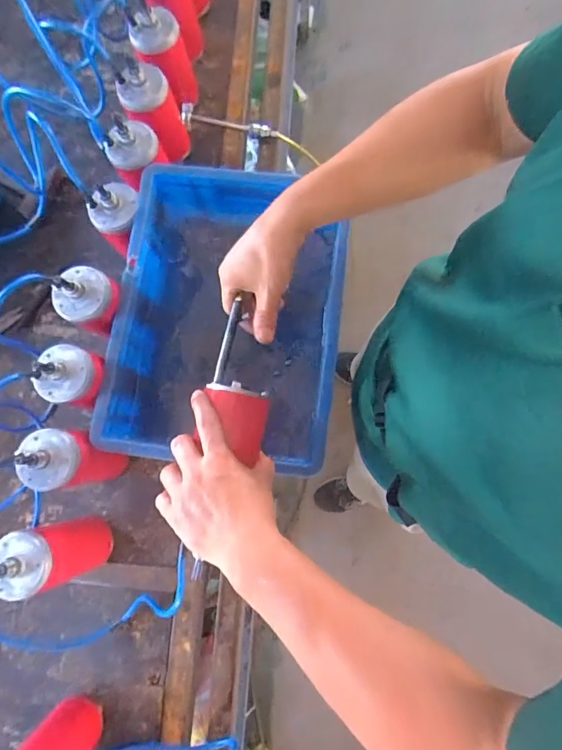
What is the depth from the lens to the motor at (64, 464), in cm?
59.4
